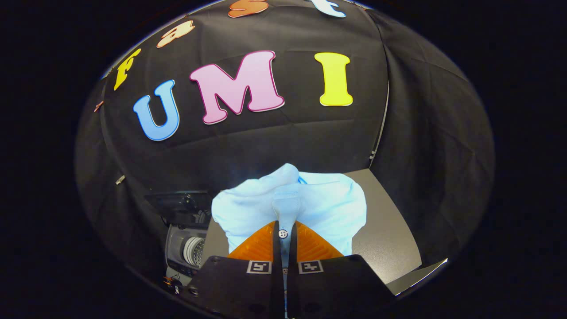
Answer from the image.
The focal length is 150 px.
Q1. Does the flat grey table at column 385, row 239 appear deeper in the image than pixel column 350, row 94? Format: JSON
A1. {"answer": false}

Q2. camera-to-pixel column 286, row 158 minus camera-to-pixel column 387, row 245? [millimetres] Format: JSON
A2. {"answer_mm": 540}

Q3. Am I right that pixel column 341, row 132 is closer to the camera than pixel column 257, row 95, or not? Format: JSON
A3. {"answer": false}

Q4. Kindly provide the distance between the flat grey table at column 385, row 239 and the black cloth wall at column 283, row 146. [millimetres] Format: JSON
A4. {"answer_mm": 577}

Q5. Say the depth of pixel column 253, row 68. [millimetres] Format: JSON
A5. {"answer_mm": 426}

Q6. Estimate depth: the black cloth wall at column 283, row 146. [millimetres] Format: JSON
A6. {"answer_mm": 661}

